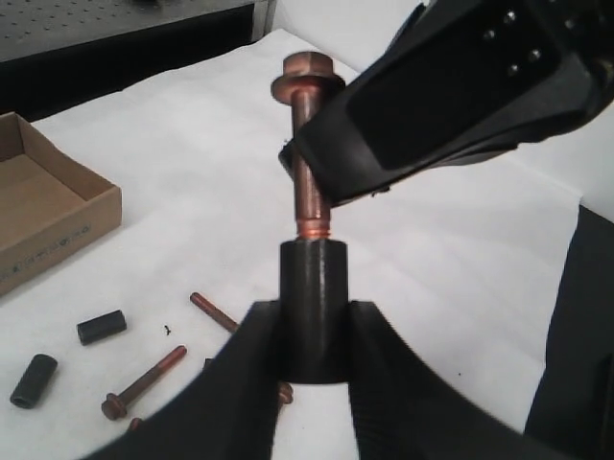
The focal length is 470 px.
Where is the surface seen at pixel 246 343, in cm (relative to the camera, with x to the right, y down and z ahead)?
(-1.2, 2.6, 9.3)

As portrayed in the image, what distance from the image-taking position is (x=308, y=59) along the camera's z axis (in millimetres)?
126

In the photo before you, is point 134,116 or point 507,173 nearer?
point 134,116

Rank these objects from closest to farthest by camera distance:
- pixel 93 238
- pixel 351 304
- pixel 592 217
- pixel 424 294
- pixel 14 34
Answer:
pixel 351 304
pixel 93 238
pixel 424 294
pixel 14 34
pixel 592 217

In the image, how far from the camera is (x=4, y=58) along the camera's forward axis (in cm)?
51.5

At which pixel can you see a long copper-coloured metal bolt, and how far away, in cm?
[310,182], 12.4 cm

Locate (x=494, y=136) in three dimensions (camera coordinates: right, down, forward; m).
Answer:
(0.045, -0.017, 0.114)

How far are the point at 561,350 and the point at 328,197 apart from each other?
0.47m

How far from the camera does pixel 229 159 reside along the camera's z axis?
57.8 centimetres

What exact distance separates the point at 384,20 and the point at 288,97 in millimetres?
691

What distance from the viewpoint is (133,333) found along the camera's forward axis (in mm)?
390

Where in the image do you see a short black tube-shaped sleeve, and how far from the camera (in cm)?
(312, 277), 11.3 cm

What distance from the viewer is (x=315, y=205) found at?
0.401ft

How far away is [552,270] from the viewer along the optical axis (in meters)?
0.58

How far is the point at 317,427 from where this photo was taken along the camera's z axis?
1.224 feet

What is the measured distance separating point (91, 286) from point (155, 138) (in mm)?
221

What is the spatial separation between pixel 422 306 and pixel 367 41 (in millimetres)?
487

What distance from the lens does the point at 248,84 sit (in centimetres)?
71.4

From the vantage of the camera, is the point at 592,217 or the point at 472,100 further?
the point at 592,217
